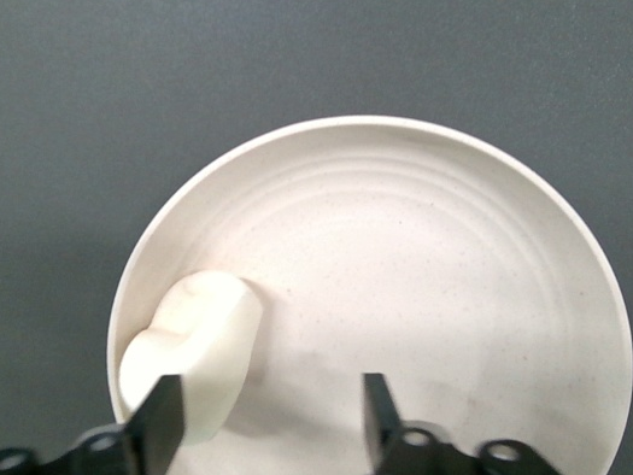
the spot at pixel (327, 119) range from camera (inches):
6.7
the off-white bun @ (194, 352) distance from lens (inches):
6.6
